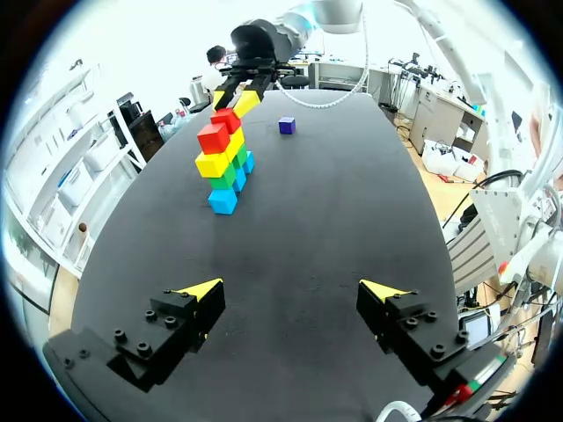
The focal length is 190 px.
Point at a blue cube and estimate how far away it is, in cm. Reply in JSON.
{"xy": [222, 200], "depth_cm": 24.4}
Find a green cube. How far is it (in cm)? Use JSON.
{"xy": [223, 182], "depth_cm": 24.2}
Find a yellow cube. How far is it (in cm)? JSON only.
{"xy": [212, 164], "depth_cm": 21.2}
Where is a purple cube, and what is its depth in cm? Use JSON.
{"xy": [286, 123], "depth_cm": 38.1}
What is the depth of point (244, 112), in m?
0.217
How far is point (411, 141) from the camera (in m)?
1.740
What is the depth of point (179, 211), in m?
0.278
